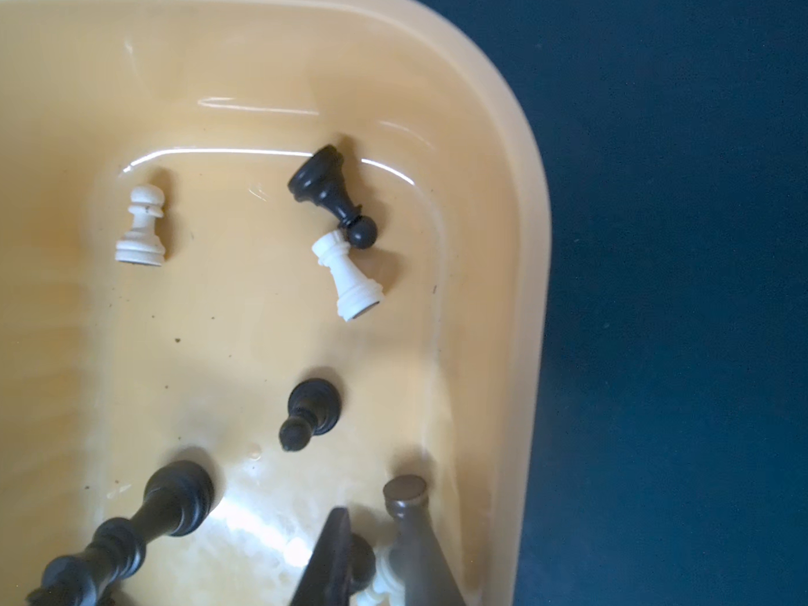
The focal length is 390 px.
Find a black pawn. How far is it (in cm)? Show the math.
Position in the image: (316, 398)
Edge pixels: (302, 447), (322, 379)
Size in the image = sqrt((322 - 302)^2 + (447 - 379)^2) = 71 px
True size ≈ 2.5 cm
Depth = focal length * true size / size in the image = 390 * 2.5 / 71 = 13.7 cm
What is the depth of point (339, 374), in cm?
15.1
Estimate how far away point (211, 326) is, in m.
0.155
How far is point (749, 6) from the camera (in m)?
0.135
